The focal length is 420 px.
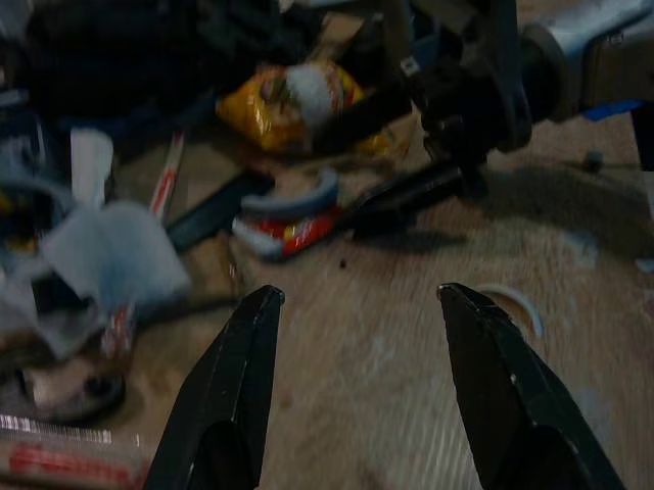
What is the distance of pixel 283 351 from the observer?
0.662 feet

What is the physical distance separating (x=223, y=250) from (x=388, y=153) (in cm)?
14.3

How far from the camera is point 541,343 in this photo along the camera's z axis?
0.202 metres

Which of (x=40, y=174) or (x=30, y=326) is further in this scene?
(x=40, y=174)

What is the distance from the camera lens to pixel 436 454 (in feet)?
0.555

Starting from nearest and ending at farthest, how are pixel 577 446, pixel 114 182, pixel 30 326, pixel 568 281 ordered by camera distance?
1. pixel 577 446
2. pixel 30 326
3. pixel 568 281
4. pixel 114 182

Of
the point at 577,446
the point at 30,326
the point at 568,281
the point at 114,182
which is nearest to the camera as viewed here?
the point at 577,446

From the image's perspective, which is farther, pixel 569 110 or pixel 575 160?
pixel 575 160

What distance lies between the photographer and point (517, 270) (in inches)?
9.21

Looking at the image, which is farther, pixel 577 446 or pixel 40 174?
pixel 40 174

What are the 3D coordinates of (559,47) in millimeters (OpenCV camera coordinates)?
(121, -104, 220)

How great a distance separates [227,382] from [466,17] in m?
0.218

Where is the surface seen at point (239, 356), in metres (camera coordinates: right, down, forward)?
(-0.017, 0.021, 0.077)

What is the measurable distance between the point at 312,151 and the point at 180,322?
0.502 ft

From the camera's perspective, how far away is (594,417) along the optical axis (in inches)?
6.99

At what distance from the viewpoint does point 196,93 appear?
0.326m

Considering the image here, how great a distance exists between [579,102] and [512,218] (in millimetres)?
75

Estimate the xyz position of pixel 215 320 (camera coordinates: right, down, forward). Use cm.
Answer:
(-5.8, 3.8, 21.0)

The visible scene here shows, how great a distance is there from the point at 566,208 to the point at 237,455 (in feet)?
0.877

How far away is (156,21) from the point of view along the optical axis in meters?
0.285

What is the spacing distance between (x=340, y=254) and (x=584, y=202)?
166 mm

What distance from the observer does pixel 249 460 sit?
7.2 centimetres

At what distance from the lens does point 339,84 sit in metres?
0.301
